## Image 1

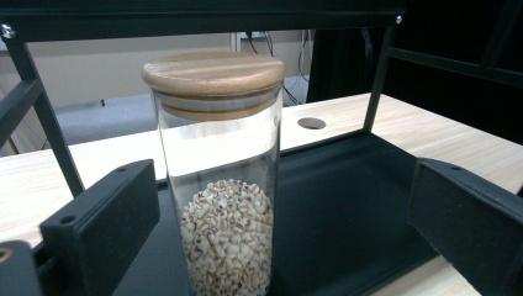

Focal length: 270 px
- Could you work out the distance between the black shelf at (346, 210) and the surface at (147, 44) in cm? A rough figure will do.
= 166
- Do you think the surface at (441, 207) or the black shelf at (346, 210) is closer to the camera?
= surface at (441, 207)
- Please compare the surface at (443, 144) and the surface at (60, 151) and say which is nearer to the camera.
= surface at (60, 151)
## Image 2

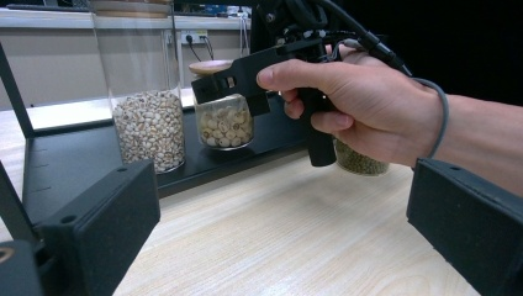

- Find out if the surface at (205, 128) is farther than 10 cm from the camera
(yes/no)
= yes
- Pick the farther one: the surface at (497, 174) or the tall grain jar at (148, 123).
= tall grain jar at (148, 123)
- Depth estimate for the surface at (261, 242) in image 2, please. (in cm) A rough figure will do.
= 20
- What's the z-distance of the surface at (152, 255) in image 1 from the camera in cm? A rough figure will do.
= 23
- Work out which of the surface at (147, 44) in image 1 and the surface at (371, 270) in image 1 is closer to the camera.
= surface at (371, 270) in image 1
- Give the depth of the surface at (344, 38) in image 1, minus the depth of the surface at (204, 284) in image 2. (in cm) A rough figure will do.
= 111
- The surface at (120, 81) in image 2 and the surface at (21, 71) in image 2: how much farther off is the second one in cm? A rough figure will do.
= 122
